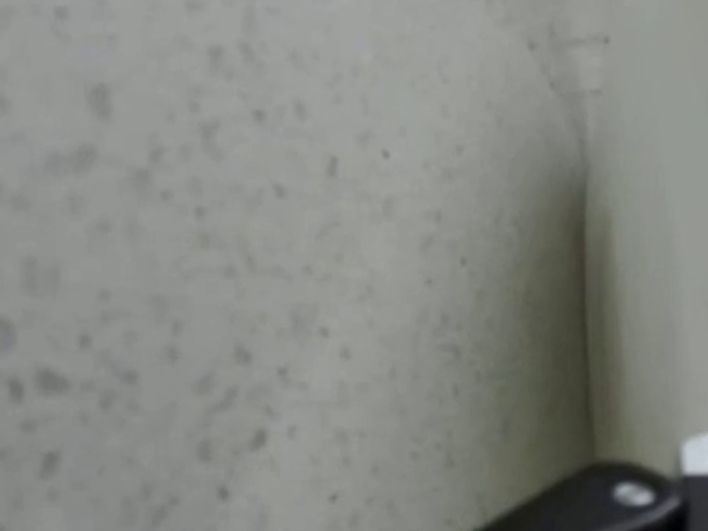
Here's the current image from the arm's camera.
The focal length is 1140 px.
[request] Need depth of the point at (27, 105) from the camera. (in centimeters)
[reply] The camera sees the point at (27, 105) at a depth of 10.8 cm.
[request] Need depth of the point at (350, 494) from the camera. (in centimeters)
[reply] The camera sees the point at (350, 494) at a depth of 16.9 cm.
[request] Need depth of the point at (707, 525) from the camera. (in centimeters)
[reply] The camera sees the point at (707, 525) at a depth of 11.9 cm.
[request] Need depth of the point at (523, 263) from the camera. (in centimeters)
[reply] The camera sees the point at (523, 263) at a depth of 27.4 cm.
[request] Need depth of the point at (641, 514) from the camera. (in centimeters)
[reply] The camera sees the point at (641, 514) at a depth of 11.1 cm.
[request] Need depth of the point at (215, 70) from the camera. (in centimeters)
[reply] The camera sees the point at (215, 70) at a depth of 14.0 cm.
